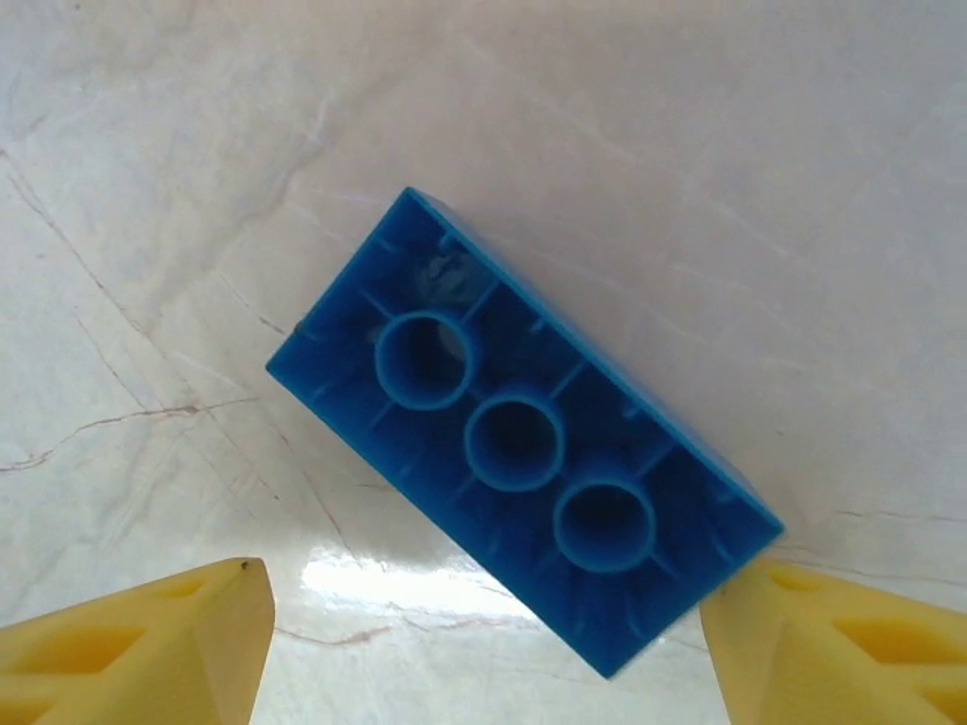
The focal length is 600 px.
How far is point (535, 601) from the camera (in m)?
0.08
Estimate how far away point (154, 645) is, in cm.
6.5
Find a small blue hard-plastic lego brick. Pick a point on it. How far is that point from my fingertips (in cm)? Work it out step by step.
Where the fingertips would meet: pixel (485, 588), depth ≈ 9.3 cm
Small blue hard-plastic lego brick: pixel (420, 355), depth ≈ 9.4 cm
Ahead = object depth - fingertip depth = 9.4 - 9.3 = 0.1 cm
Right of the fingertips ≈ -1.0 cm
Down from the fingertips ≈ -3.6 cm
Distance = √(ahead² + right² + down²) = √(0.1² + (-1.0)² + (-3.6)²) = 3.7 cm
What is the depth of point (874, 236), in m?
0.09
